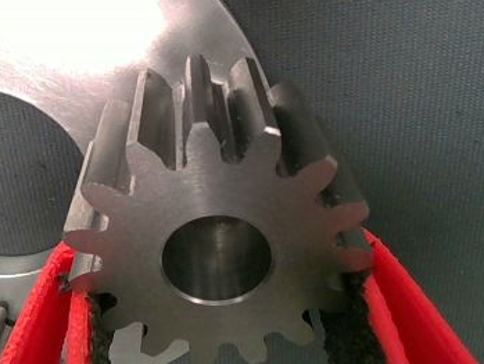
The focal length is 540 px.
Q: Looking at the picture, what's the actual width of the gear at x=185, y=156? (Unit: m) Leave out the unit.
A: 0.04
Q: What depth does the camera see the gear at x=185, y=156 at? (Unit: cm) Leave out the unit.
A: 7
